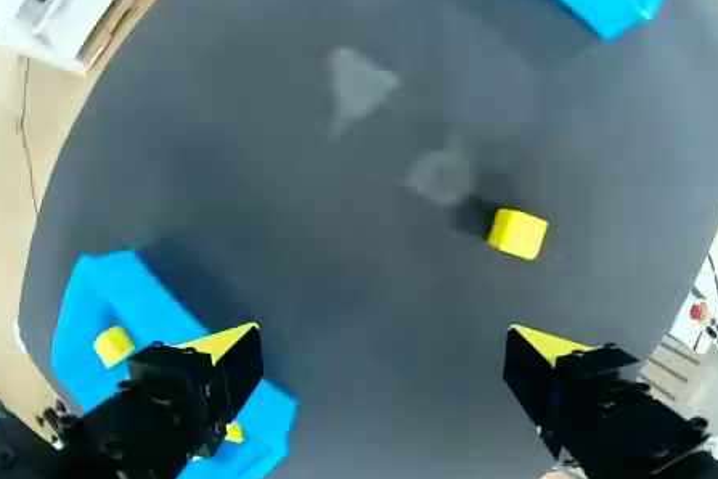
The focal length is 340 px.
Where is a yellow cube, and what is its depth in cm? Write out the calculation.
Position in the image: (518, 232)
Endpoints: (511, 252), (524, 212)
Apparent size = sqrt((524 - 511)^2 + (252 - 212)^2) = 42 px
Real size ≈ 3.1 cm
Distance from the camera = focal length * real size / apparent size = 340 * 3.1 / 42 = 25.1 cm
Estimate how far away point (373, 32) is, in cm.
26.1
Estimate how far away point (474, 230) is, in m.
0.266
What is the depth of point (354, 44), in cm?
26.1
